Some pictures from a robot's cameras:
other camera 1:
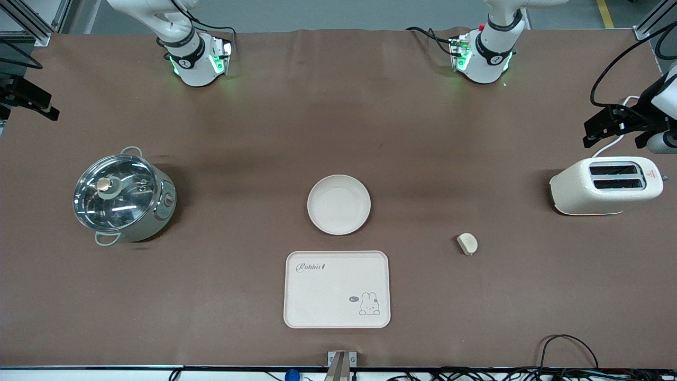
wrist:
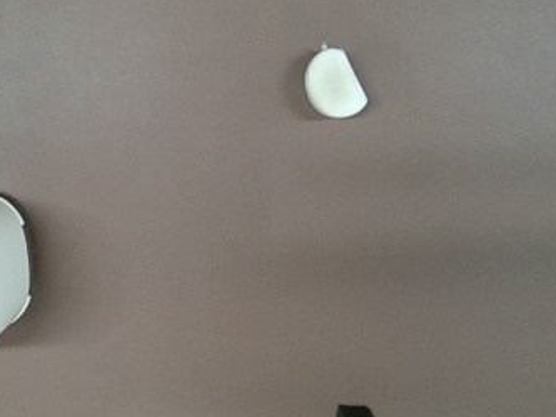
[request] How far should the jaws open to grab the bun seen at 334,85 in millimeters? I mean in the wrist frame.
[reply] 46 mm, roughly.
